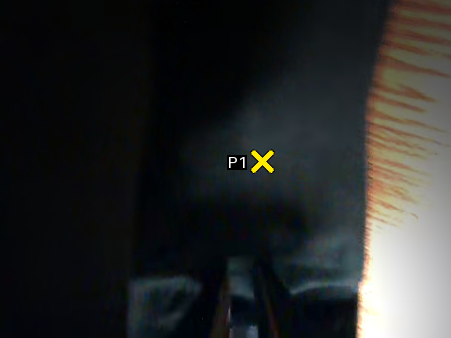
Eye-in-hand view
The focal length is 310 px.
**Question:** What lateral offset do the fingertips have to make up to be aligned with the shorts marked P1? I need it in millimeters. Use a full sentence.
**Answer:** Laterally, the shorts marked P1 lies away from the gripper tips by 4 mm right.

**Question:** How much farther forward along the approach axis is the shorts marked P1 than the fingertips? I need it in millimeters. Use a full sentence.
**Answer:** Along the tool axis, the shorts marked P1 sits beyond the tool tip by 7 mm.

